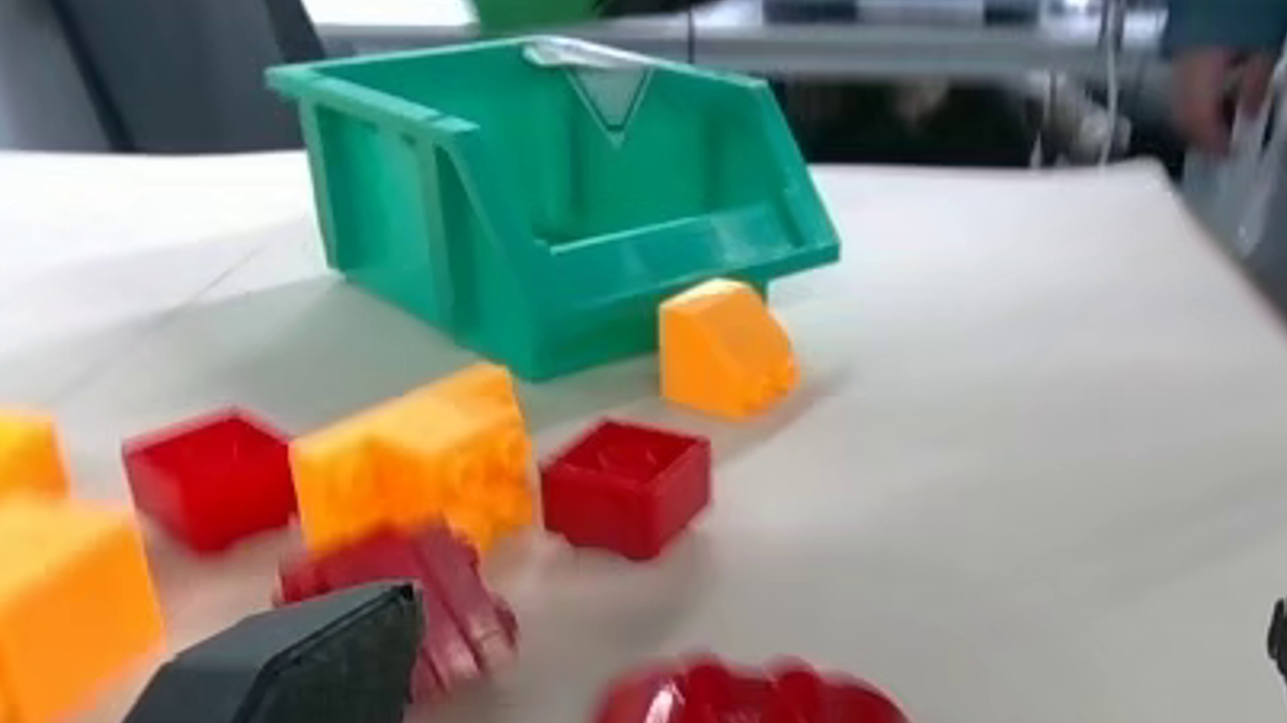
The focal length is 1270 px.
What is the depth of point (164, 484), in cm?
32.9
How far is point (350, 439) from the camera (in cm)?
31.4
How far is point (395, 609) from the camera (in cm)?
9.8
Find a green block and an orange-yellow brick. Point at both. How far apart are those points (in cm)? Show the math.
Green block: pixel (593, 164), depth ≈ 58.8 cm
Orange-yellow brick: pixel (27, 606), depth ≈ 25.2 cm
Difference across the image ≈ 20.4 cm
Depth difference = 58.8 - 25.2 = 33.6 cm
Straight-line distance = √(difference across the image² + depth difference²) = √(20.4² + 33.6²) = 39.3 cm
